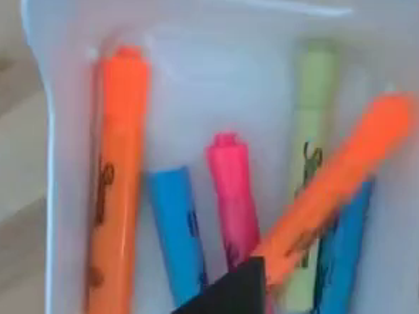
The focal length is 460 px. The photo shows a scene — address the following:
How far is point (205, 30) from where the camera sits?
0.708 feet

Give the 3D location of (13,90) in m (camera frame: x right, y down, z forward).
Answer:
(-0.081, -0.028, 0.216)

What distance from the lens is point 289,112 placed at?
0.221 meters

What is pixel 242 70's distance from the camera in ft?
0.718

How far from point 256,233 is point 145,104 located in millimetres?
74

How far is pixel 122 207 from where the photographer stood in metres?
0.202

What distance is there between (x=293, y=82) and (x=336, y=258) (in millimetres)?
86

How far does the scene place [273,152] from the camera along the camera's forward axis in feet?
0.731

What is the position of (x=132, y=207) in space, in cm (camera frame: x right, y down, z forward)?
(-3.1, 2.2, 20.4)

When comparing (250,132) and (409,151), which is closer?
(409,151)

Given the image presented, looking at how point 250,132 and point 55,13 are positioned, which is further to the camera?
point 250,132

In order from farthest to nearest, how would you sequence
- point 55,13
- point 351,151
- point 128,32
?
point 128,32
point 351,151
point 55,13

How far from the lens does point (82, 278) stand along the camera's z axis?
0.202 m

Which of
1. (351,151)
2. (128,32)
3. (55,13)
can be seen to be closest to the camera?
(55,13)

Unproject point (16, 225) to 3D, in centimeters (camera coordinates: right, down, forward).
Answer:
(-8.5, 3.1, 22.3)

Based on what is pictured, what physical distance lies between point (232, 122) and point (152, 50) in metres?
0.047

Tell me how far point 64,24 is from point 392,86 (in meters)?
0.136

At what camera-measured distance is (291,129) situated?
8.69 inches

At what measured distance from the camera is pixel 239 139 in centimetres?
22.0

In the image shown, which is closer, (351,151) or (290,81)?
(351,151)

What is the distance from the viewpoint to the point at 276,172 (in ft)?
0.734

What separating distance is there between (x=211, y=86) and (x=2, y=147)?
9.4 cm
